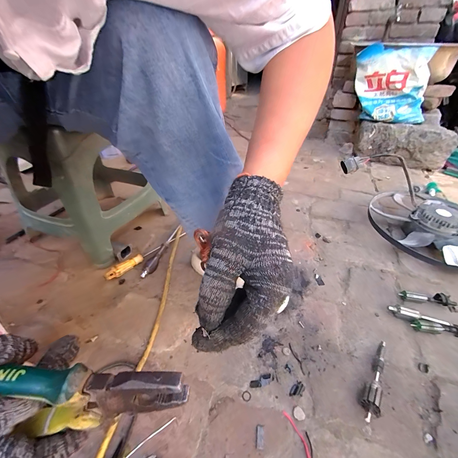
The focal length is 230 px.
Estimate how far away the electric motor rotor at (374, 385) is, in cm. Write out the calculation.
Edge pixels: (381, 341), (376, 417)
Real span ~ 12.8 cm
Span in the image = sqrt((381 - 376)**2 + (417 - 341)**2) = 76 px
Depth = focal length * real span / span in the image = 230 * 12.8 / 76 = 38.7 cm
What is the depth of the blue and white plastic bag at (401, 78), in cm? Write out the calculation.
Edge pixels: (354, 82), (428, 82)
Real span ~ 35.9 cm
Span in the image = 428 - 354 = 74 px
Depth = focal length * real span / span in the image = 230 * 35.9 / 74 = 111.6 cm
